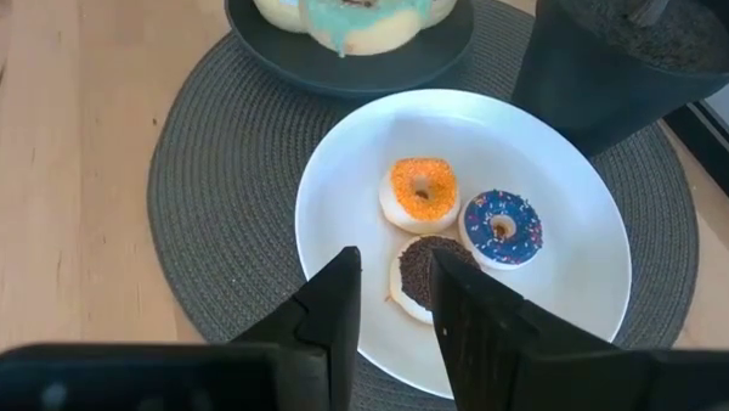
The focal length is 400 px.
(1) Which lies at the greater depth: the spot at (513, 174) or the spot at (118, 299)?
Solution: spot at (513, 174)
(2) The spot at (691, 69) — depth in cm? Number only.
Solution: 21.4
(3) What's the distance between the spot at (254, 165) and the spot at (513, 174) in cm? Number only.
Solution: 17.7
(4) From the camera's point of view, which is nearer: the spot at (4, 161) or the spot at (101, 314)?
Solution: spot at (101, 314)
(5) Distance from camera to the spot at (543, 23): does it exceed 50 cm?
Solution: No
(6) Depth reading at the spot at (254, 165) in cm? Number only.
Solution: 26.1
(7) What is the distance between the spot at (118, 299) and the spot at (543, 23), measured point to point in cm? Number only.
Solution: 29.5
